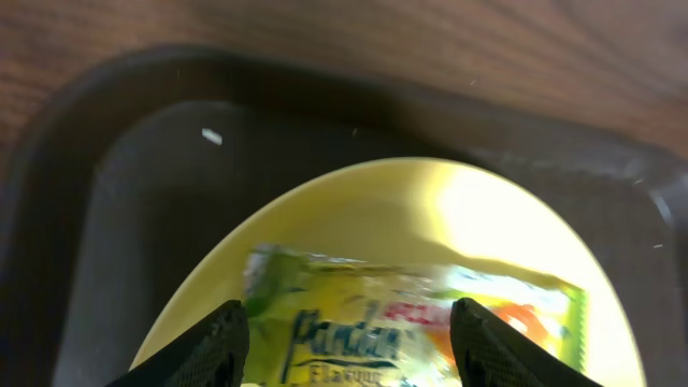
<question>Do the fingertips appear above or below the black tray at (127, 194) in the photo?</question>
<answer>below</answer>
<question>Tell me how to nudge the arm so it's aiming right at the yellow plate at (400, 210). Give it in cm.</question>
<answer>2.0 cm to the right; 1.2 cm up</answer>
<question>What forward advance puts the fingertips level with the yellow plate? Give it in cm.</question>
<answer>about 3.8 cm</answer>
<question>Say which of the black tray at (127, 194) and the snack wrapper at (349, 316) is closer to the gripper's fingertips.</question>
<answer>the snack wrapper</answer>
